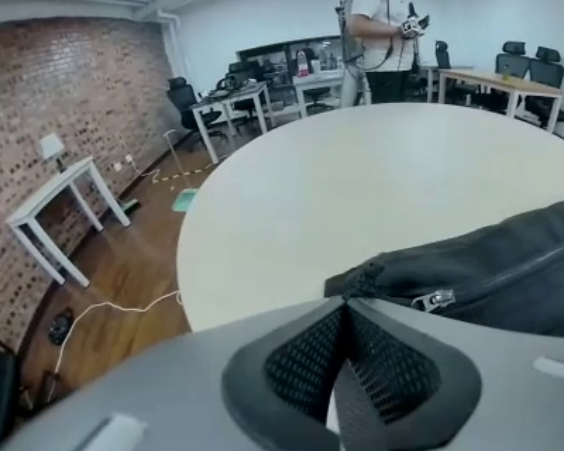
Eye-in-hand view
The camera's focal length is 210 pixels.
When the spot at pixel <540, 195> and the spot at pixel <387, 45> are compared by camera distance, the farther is the spot at pixel <387, 45>.
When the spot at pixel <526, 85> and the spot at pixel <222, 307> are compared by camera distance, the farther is the spot at pixel <526, 85>.
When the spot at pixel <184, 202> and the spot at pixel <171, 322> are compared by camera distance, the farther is the spot at pixel <184, 202>.
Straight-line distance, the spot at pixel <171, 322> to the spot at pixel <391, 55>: 85.7 in.
